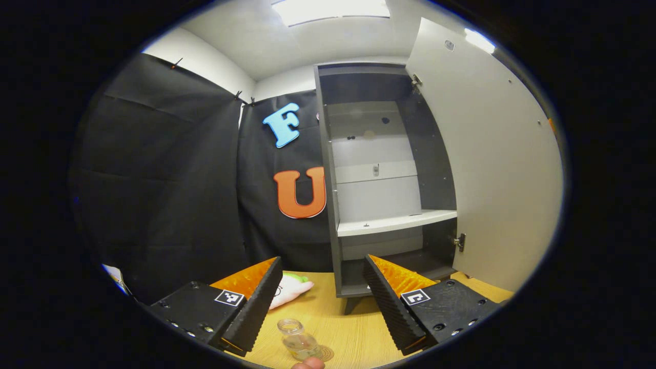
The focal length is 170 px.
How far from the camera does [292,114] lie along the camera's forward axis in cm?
90.7

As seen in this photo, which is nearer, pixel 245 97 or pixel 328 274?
pixel 328 274

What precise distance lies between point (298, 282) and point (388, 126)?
765 mm

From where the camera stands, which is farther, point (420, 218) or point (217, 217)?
point (217, 217)

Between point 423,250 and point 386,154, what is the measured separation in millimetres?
458

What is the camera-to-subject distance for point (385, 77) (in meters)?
0.429

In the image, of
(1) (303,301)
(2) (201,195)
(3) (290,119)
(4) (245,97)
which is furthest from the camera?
(4) (245,97)

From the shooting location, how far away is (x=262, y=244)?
0.791 meters

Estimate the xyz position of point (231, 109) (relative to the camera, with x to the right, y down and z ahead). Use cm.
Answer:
(-60.3, -54.4, 80.9)

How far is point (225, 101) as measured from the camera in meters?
0.764

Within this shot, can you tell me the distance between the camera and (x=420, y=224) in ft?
1.036

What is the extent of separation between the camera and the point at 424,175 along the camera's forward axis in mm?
521

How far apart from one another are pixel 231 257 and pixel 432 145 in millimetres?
1038

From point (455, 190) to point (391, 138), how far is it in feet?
1.237

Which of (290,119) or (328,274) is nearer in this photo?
(328,274)

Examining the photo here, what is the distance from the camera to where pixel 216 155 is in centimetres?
71.8

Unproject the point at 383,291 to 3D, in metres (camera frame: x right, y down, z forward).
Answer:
(0.040, 0.085, 0.087)

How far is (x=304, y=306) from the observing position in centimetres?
41.1

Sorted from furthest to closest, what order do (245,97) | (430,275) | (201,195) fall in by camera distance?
1. (245,97)
2. (201,195)
3. (430,275)

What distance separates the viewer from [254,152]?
0.855 meters

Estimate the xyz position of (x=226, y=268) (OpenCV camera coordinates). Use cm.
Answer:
(-52.3, 49.8, 63.7)

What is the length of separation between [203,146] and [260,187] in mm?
409

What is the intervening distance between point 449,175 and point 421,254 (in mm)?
336
